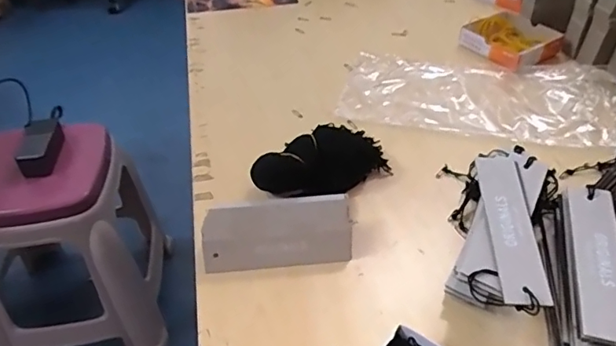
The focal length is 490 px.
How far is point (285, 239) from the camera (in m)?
0.415
